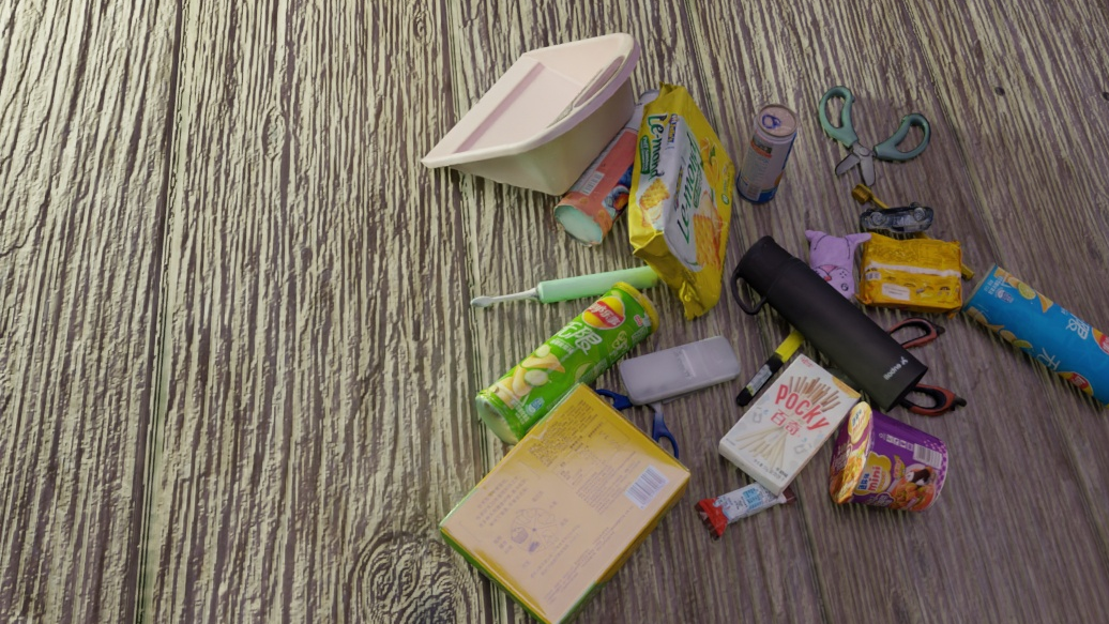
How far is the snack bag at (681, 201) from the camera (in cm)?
115.3
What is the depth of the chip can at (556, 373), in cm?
107.9
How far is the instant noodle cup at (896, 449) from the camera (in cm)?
105.7
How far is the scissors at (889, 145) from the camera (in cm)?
132.0
